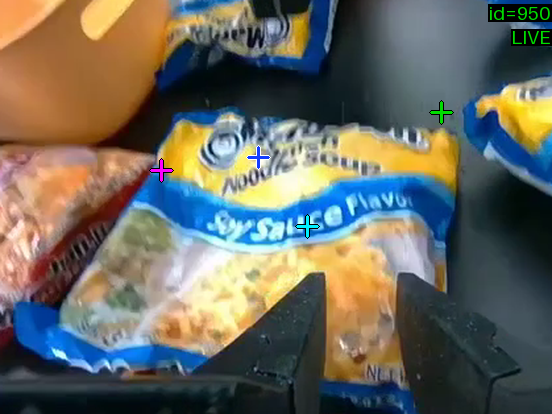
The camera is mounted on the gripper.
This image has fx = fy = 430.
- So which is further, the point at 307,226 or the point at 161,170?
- The point at 161,170
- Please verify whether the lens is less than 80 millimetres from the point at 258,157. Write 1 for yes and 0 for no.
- 0
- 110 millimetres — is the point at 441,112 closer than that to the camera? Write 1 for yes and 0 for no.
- 0
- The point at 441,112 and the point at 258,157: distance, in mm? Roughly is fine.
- Approx. 94 millimetres
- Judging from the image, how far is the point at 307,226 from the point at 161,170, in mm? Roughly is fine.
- Approx. 75 millimetres
